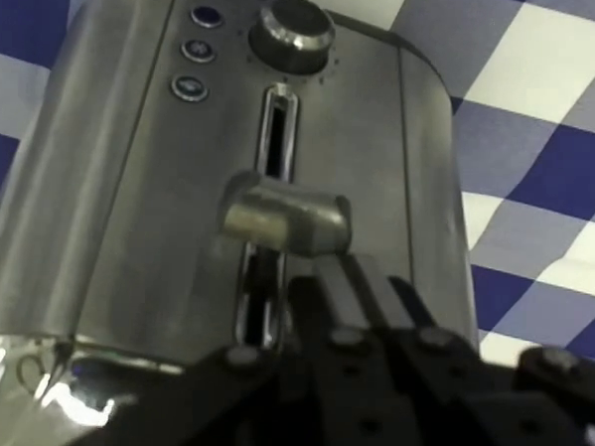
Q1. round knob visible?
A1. yes

